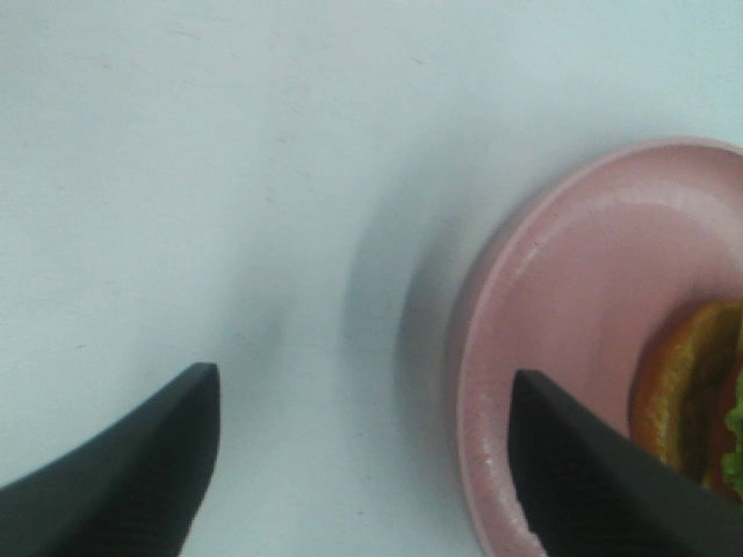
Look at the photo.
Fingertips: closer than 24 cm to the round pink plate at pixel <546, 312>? yes
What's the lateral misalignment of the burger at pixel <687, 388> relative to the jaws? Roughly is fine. It comes to 12 cm to the right.
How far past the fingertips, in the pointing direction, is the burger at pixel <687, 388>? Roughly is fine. I'd say 9 cm.
